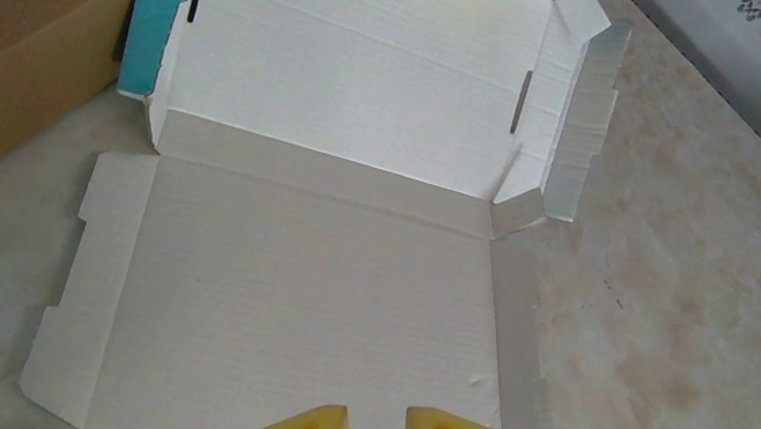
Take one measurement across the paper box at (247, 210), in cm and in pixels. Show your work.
Actual size ≈ 24.4 cm
Endpoints: (92, 179), (532, 267)
Size in the image = sqrt((532 - 92)^2 + (267 - 179)^2) = 449 px
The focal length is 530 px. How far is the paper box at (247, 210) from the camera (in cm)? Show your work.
Depth = focal length * actual size / size in the image = 530 * 24.4 / 449 = 28.8 cm
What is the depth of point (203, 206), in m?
0.26
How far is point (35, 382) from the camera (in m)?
0.20
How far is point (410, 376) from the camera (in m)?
0.26
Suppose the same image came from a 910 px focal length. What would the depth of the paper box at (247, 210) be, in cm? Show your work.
Depth = focal length * actual size / size in the image = 910 * 24.4 / 449 = 49.5 cm
